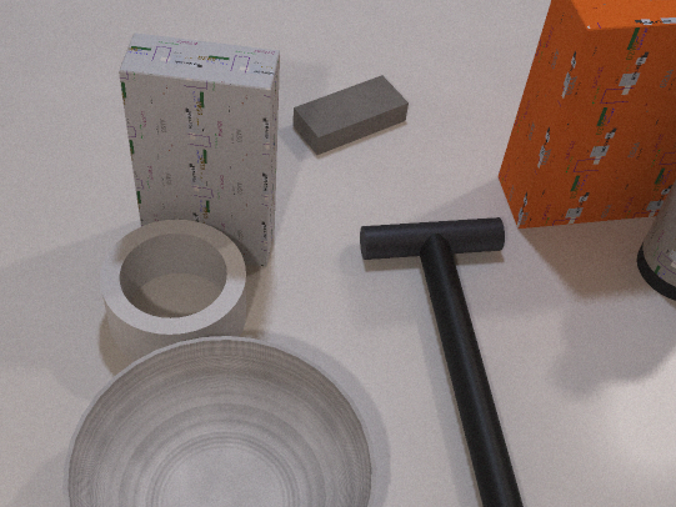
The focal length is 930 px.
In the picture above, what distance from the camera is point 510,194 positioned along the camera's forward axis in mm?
778

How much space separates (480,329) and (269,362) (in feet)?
0.574

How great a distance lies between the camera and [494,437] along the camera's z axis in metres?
0.618

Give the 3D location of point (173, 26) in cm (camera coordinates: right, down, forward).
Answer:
(-16.1, -22.1, 90.3)

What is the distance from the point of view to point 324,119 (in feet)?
2.639

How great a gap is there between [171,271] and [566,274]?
31.0cm

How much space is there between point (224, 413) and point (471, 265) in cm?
23.7

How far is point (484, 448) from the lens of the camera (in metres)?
0.614

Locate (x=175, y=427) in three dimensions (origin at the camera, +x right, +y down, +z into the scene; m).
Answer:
(-0.109, 0.117, 0.619)

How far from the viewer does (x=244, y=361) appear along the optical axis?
62.2 cm

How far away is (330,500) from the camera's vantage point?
588 millimetres

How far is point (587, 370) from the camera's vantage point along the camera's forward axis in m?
0.688

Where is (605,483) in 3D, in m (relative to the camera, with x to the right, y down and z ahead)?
(0.179, 0.155, 0.631)

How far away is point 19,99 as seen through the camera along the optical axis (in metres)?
0.824

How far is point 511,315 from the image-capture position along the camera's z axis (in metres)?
0.714
